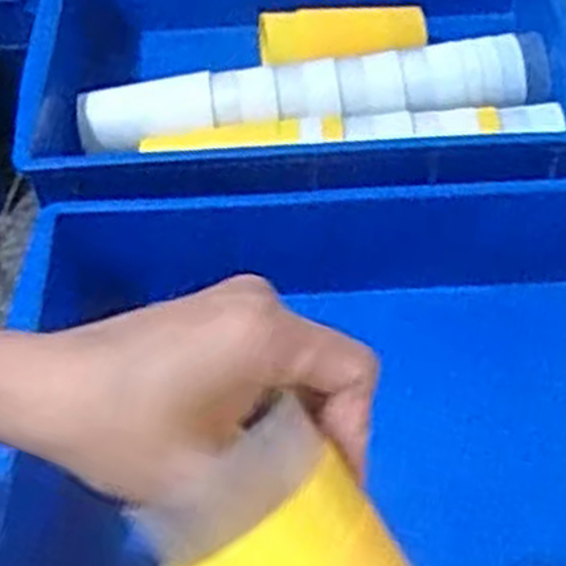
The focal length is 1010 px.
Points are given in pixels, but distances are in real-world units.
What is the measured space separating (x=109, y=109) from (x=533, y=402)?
384mm

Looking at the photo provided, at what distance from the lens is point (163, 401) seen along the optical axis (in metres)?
0.305

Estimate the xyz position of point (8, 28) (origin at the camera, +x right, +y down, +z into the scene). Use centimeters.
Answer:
(-47.7, -44.2, 173.4)

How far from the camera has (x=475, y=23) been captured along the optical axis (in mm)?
824

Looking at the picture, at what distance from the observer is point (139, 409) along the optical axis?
1.006 ft

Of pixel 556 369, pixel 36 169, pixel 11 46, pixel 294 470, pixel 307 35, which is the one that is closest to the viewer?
pixel 294 470

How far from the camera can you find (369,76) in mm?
747

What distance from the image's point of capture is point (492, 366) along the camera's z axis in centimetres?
62.0

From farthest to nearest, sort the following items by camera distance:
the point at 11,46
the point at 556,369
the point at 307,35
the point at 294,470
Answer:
the point at 11,46 → the point at 307,35 → the point at 556,369 → the point at 294,470

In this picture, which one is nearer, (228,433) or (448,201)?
(228,433)

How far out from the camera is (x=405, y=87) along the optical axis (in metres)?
0.740

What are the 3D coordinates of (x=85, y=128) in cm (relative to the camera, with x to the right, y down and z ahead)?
(-14.9, -11.6, 75.4)

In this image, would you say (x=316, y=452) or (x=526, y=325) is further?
(x=526, y=325)

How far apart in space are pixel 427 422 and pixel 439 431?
0.033 feet

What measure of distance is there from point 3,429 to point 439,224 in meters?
0.374

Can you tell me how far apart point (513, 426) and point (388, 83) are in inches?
11.06

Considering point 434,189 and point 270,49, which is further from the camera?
point 270,49

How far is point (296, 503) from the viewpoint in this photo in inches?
11.89

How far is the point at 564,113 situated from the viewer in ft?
2.310

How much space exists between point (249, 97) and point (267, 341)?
47.0cm

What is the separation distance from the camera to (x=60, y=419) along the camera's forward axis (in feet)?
1.023

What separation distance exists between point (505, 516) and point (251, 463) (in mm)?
314

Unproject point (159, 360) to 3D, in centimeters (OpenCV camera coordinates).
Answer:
(-3.7, 2.3, 30.8)
